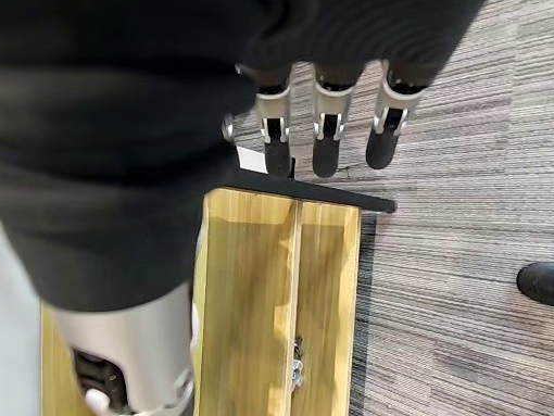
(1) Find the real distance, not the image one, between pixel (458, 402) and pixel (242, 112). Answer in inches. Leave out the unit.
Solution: 28.1
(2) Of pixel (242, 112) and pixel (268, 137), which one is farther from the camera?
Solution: pixel (268, 137)
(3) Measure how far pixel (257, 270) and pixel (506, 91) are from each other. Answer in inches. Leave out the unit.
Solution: 19.5
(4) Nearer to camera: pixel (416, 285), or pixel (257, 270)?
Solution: pixel (257, 270)
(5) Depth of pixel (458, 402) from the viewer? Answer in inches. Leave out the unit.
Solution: 23.0
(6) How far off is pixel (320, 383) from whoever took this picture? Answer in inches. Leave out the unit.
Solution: 25.3
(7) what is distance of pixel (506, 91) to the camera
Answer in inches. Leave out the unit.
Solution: 23.1
